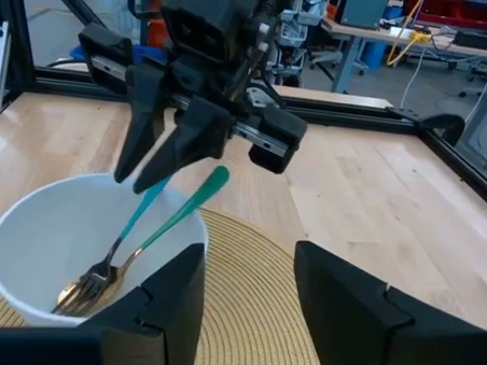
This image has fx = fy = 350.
**Would a gripper entering from the right border of the photo reach the bowl at (56, 232) sooner than one entering from the left border?**
No.

**Is the horizontal gap from the fork at (103, 285) to the right edge bigger than half the image width?**
Yes.

**Should the operator aim the camera further left or right to push the blue handle at (128, 226) out of the frame sooner?**
Right.

**Suppose the picture is rotated 270 degrees clockwise. Is the fork at (103, 285) then in the bottom or top half?**
Bottom.

**Which way should the camera pan to bring the bowl at (56, 232) to the centre of the view, left or right?**
Left.

**If grasping right here misses the blue handle at (128, 226), was the gripper too far to the left or right in the camera view?**
Right.

